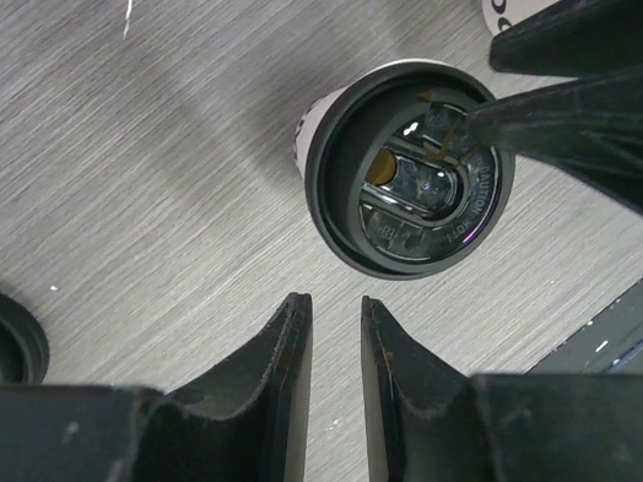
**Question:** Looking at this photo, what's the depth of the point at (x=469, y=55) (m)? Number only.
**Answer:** 0.301

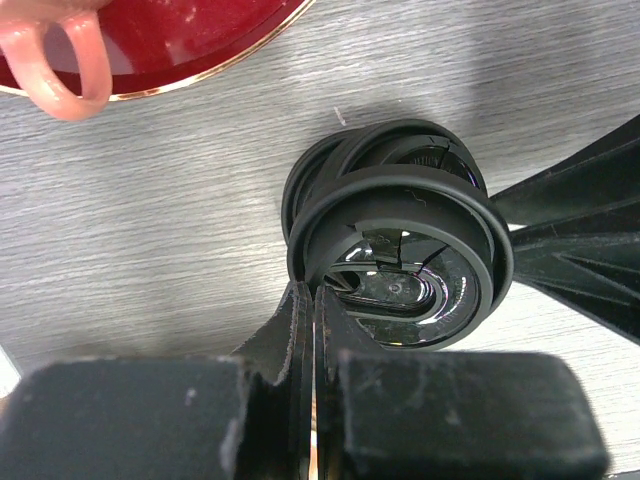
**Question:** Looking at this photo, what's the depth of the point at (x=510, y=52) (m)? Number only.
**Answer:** 0.199

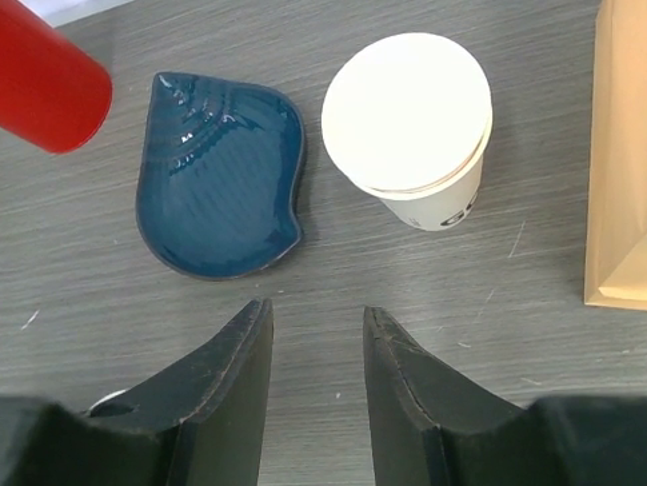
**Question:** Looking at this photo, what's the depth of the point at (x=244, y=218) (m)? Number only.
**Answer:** 0.426

